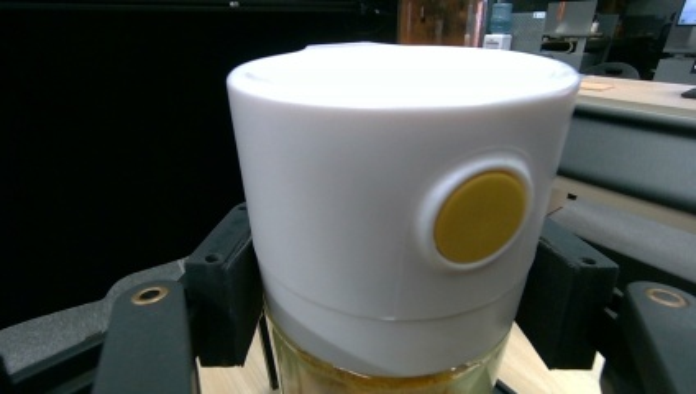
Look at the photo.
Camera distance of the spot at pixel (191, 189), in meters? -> 1.139 m
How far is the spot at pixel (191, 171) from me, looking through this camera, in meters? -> 1.122 m
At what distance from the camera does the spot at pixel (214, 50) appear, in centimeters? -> 109.0 cm
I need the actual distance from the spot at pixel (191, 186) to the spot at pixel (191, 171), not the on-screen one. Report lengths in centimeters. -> 4.9 cm
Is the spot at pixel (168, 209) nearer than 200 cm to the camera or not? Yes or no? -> yes
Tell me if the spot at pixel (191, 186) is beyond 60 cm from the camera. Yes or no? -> yes
